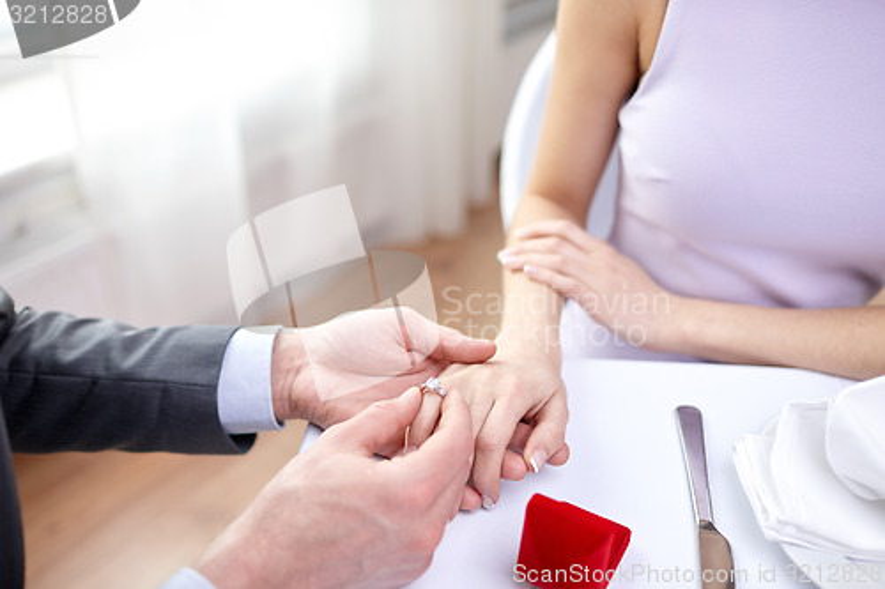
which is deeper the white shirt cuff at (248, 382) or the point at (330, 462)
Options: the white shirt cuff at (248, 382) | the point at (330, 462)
the white shirt cuff at (248, 382)
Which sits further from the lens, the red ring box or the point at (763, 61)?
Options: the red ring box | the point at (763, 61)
the point at (763, 61)
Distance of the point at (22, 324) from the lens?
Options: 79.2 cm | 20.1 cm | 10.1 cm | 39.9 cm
79.2 cm
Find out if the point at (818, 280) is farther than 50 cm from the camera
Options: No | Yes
Yes
